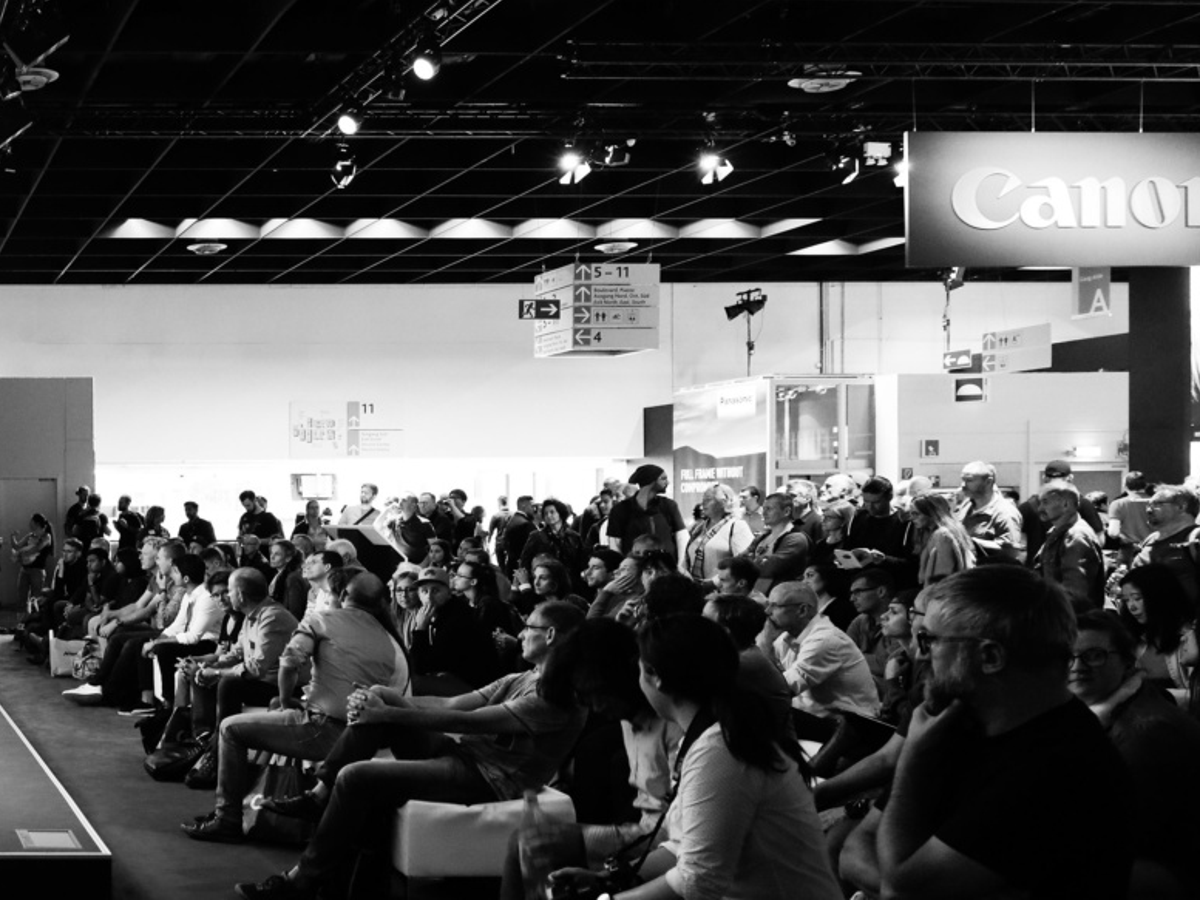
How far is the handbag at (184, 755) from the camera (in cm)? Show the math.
Edges: (145, 769), (214, 746)
True span ≈ 35.7 cm
Apparent span = √((214 - 145)² + (769 - 746)²) = 73 px
Focal length ≈ 1910 px
Distance from the camera = focal length × true span / apparent span = 1910 × 35.7 / 73 = 934.1 cm
